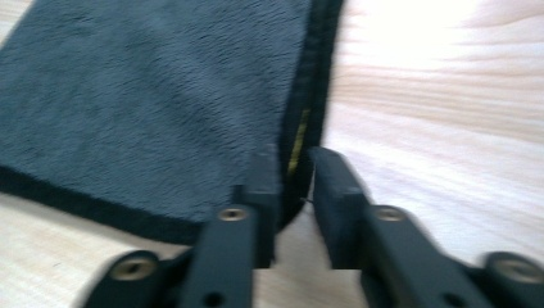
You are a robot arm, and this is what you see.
is pixel x=100, y=140 closer than 12in to the camera
yes
What is the Euclidean distance between the yellow tag at x=297, y=145 and pixel x=533, y=170 (inches)?
Around 3.7in, point to point.
Okay, how far behind the yellow tag at x=297, y=145 does pixel x=439, y=58 sit (inches)?
Pixel x=439, y=58 is farther by 1.3in.
Say the depth of pixel x=286, y=163. Report lengths in inches.
It's roughly 3.9in from the lens.
distance from camera to pixel x=390, y=134 (inches)?
It's roughly 4.9in from the lens.
distance pixel x=286, y=163 and pixel x=435, y=137
Report lengths in inches.
roughly 2.7in
